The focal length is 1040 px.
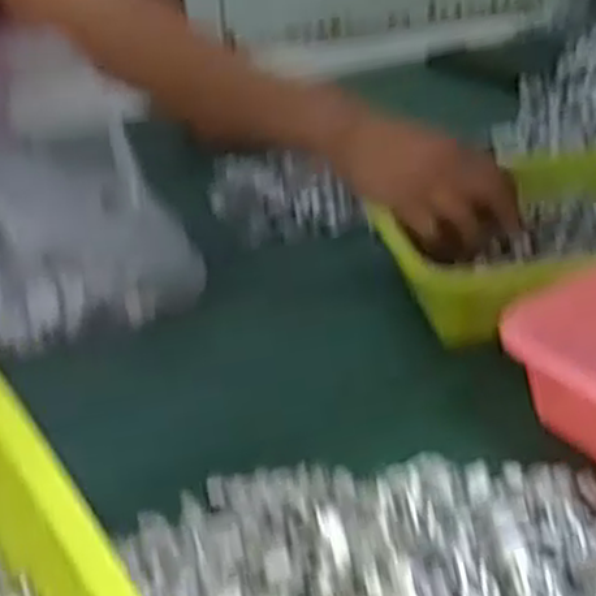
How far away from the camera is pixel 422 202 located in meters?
0.75

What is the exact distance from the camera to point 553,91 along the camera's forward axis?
3.634ft

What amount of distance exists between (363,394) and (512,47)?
709mm

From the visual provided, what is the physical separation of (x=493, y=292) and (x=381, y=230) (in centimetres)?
9.2

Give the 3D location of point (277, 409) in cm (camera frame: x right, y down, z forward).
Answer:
(-1.2, 7.4, 69.4)

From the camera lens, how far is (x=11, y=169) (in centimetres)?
80.1

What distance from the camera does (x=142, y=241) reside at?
2.584 ft

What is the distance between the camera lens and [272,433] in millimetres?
688

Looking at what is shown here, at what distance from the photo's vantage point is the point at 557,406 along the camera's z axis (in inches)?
24.18

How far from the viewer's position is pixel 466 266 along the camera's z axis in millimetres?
729

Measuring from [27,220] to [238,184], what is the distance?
201 mm

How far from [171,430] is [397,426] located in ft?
0.50

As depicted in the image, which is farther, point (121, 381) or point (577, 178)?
point (577, 178)

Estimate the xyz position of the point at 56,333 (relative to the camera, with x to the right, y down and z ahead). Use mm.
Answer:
(-168, 25, 763)

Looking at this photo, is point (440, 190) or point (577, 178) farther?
point (577, 178)

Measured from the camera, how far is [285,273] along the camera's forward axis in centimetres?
81.4

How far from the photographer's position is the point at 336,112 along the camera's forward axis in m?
0.74

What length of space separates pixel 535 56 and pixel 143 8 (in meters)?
0.59

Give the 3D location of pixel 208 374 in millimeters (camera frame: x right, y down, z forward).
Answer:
(-59, 51, 712)

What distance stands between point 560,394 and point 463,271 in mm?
151
